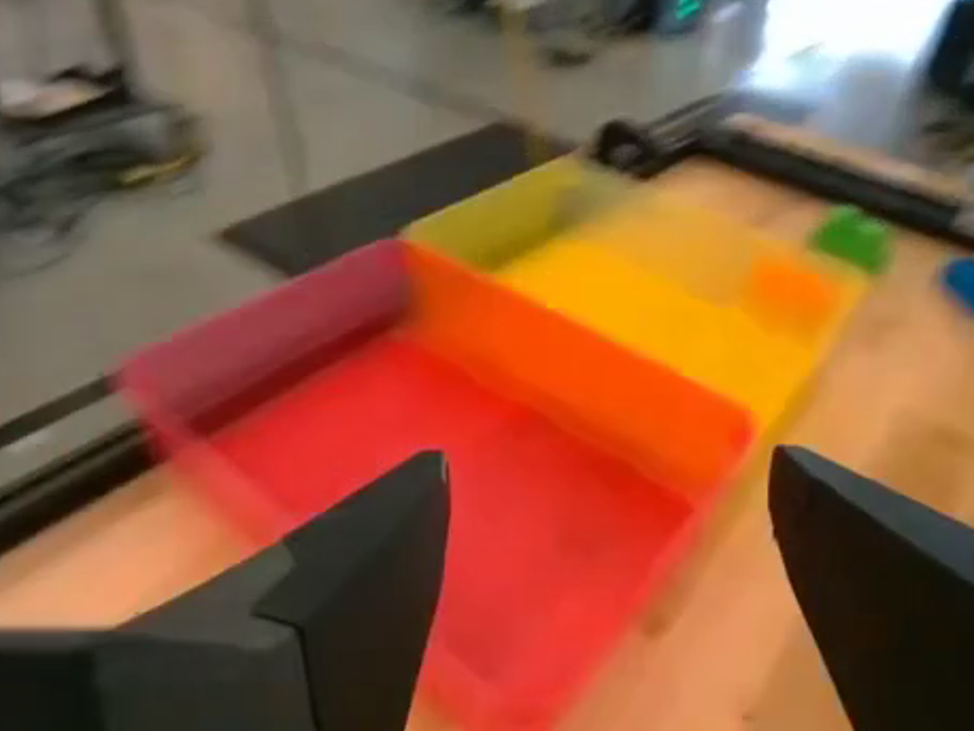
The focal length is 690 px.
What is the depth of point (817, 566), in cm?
9.1
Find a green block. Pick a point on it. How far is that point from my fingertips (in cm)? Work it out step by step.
Where the fingertips would meet: at (616, 477), depth ≈ 11.0 cm
Green block: at (851, 236), depth ≈ 57.3 cm
Forward = object depth - fingertip depth = 57.3 - 11.0 = 46.3 cm
Right of the fingertips ≈ 24.0 cm
Down from the fingertips ≈ -12.0 cm
Straight-line distance = √(forward² + right² + down²) = √(46.3² + 24.0² + (-12.0)²) = 53.5 cm
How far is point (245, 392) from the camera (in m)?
0.379
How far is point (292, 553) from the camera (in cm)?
7.0
